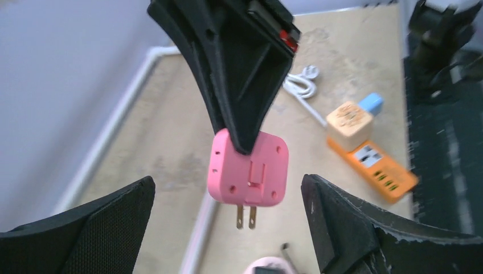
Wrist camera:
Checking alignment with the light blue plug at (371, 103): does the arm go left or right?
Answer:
right
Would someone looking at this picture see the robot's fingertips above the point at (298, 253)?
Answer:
yes
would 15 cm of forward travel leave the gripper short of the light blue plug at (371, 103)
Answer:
yes
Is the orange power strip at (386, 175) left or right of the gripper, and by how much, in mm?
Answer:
236 right
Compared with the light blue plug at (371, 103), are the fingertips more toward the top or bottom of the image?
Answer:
bottom
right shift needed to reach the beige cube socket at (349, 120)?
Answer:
yes
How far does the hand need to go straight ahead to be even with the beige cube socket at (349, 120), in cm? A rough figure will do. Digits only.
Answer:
21
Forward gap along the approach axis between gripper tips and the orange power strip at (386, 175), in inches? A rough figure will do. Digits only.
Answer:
5
